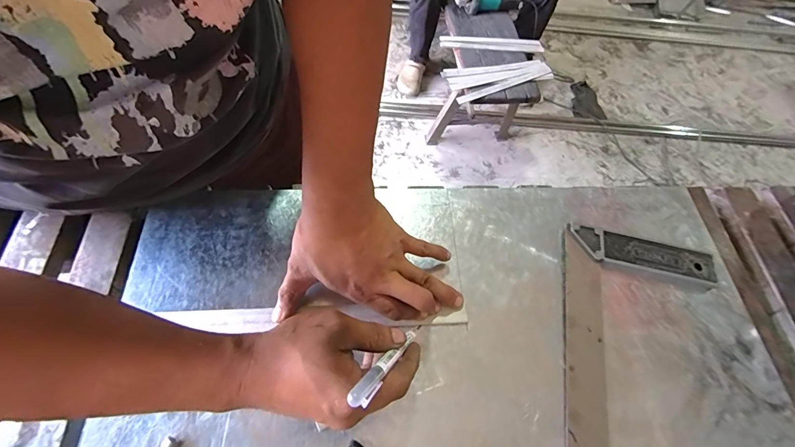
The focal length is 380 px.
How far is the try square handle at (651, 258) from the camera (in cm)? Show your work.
Endpoints: (575, 238), (715, 271)
Real span ≈ 18.0 cm
Span in the image = √((715 - 575)² + (271 - 238)²) = 144 px
Depth = focal length × real span / span in the image = 380 × 18.0 / 144 = 47.5 cm
